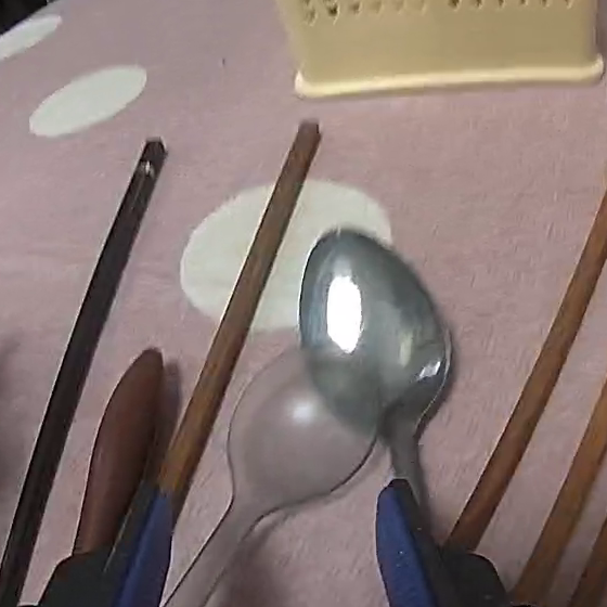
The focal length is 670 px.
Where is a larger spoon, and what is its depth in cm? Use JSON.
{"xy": [377, 341], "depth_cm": 15.4}
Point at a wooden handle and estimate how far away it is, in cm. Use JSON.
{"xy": [124, 444], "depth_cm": 16.2}
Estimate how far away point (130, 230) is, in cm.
23.7
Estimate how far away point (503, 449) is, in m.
0.143
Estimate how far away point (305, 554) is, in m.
0.142
